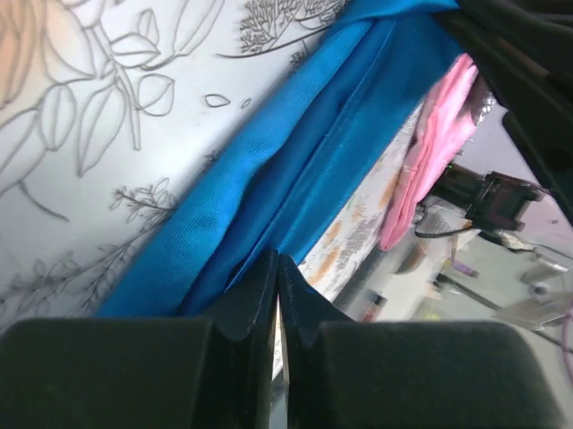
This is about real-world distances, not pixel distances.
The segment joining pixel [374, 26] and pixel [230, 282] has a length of 3.9 in.
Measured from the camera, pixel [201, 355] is 1.3 in away.
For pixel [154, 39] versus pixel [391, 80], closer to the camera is pixel [154, 39].
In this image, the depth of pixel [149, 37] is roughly 2.5 in.
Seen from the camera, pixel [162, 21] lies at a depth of 2.5 in.
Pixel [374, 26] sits 4.7 in from the camera.
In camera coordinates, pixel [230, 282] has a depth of 4.6 in.
